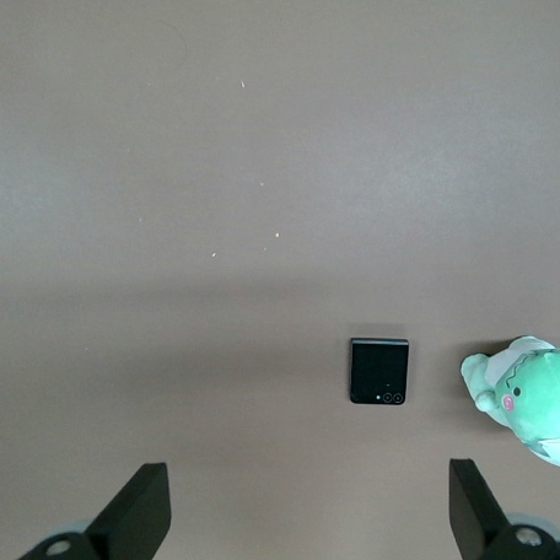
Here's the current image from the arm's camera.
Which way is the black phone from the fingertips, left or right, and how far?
64 millimeters right.
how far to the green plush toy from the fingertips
~332 millimeters.
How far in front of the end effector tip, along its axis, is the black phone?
~421 millimeters.
